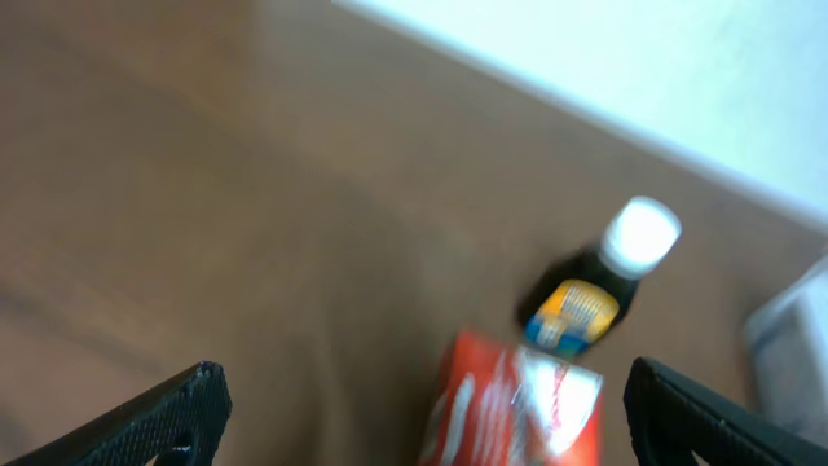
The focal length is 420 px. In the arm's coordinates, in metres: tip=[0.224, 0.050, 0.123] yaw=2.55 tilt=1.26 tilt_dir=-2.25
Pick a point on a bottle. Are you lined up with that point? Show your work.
Bottle: pixel (576, 303)
Spot straight below the gripper: below the picture
Offset right in the picture ≈ 0.119 m
Offset up in the picture ≈ 0.101 m
Picture right, in the arm's axes = (cos(yaw), sin(yaw)) = (cos(2.55), sin(2.55)) = (-0.830, 0.558)
Picture up, in the arm's axes = (-sin(yaw), cos(yaw)) = (-0.558, -0.830)
Move = offset right × picture right + offset up × picture up = 0.119 × (-0.830, 0.558) + 0.101 × (-0.558, -0.830) = (-0.155, -0.017) m
Target = tip + move = (0.224, 0.050) + (-0.155, -0.017) = (0.069, 0.033) m
Length of the move = √((-0.155)² + (-0.017)²) = 0.156 m
Lined up (within 0.02 m)? 0.156 ≥ 0.02, so no
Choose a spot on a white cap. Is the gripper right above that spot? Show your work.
White cap: pixel (642, 233)
Spot straight below the gripper: below the picture
Offset right in the picture ≈ 0.123 m
Offset up in the picture ≈ 0.106 m
Picture right, in the arm's axes = (cos(yaw), sin(yaw)) = (cos(2.55), sin(2.55)) = (-0.830, 0.558)
Picture up, in the arm's axes = (-sin(yaw), cos(yaw)) = (-0.558, -0.830)
Move = offset right × picture right + offset up × picture up = 0.123 × (-0.830, 0.558) + 0.106 × (-0.558, -0.830) = (-0.161, -0.019) m
Target = tip + move = (0.224, 0.050) + (-0.161, -0.019) = (0.063, 0.031) m
Length of the move = √((-0.161)² + (-0.019)²) = 0.162 m
Lined up (within 0.02 m)? 0.162 ≥ 0.02, so no
